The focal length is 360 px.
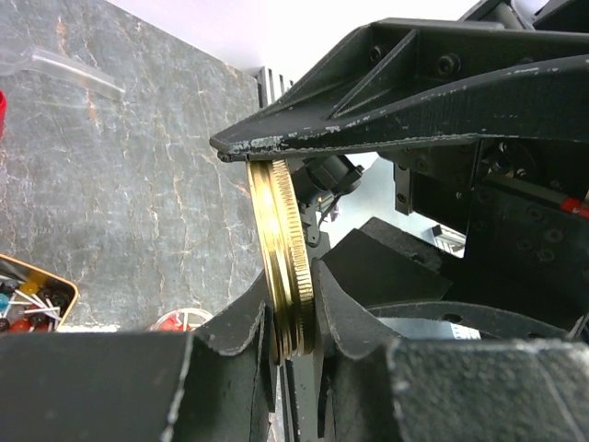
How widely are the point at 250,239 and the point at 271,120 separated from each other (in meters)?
0.442

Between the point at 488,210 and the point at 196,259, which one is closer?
the point at 488,210

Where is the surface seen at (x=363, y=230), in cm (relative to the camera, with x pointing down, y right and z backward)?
(0.4, 3.3, -18.9)

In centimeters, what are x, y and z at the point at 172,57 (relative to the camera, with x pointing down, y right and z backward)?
(-28.1, -21.7, -61.0)

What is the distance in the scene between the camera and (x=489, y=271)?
15.6cm

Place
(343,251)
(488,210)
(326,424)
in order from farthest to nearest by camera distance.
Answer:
(343,251) > (488,210) > (326,424)

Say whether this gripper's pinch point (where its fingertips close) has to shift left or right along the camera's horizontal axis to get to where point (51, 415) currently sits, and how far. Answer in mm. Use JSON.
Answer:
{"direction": "left", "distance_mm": 19}

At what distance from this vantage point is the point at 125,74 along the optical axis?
53.2 centimetres

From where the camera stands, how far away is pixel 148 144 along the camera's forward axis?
0.507 m

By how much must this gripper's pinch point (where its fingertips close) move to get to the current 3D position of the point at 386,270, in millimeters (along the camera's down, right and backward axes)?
(3, 42, -16)

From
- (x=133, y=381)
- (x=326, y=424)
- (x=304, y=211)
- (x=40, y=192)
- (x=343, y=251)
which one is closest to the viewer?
(x=133, y=381)

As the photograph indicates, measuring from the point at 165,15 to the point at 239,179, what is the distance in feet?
1.041

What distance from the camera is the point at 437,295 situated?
0.151 metres

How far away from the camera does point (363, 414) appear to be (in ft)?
0.141

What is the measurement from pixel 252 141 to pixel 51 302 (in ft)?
1.111

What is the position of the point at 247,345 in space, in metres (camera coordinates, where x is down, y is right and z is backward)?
(0.022, -0.009, -0.063)

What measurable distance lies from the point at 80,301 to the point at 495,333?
38.4 cm

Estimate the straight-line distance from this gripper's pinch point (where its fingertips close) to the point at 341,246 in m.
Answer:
0.041

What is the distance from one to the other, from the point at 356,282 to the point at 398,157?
60 millimetres

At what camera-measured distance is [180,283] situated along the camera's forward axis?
45.1 centimetres

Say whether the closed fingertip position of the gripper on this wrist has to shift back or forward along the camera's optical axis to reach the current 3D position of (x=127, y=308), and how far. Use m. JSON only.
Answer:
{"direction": "forward", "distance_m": 0.250}

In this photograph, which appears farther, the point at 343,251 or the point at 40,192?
the point at 40,192

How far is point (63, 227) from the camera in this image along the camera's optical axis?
1.283 feet

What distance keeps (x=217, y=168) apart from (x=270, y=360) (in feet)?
1.677

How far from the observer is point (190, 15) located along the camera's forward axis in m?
0.628

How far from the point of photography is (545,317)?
0.447 ft

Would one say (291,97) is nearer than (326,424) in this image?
No
